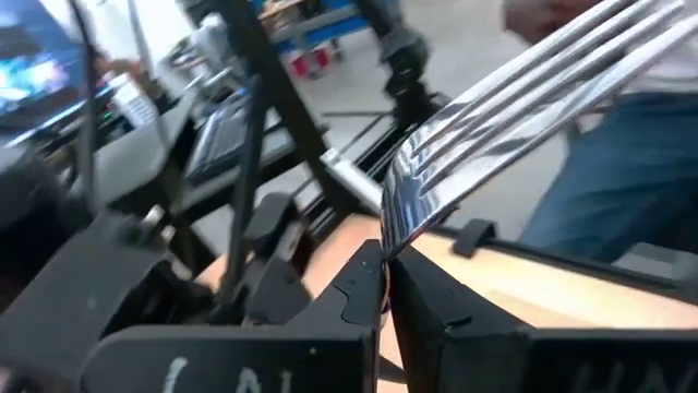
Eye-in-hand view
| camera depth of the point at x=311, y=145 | 48.1cm. |
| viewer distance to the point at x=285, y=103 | 44.6cm. |
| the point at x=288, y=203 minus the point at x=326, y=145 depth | -29.8cm. |
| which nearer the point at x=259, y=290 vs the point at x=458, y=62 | The point at x=259, y=290. |
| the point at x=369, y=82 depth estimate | 350.9cm. |
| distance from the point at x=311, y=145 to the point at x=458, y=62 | 283.7cm. |
